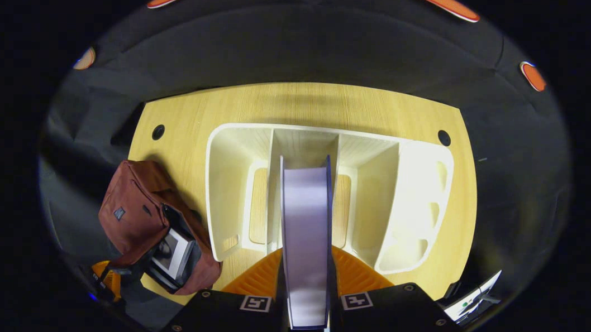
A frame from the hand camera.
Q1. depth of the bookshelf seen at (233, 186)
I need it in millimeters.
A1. Approximately 320 mm.

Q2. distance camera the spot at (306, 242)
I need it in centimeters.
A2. About 12.3 cm from the camera.

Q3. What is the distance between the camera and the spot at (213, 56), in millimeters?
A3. Estimated at 246 mm.

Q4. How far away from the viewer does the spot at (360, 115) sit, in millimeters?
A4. The depth is 419 mm.

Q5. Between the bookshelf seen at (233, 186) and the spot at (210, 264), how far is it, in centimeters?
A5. 21.4 cm or so.

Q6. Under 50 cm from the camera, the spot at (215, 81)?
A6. yes

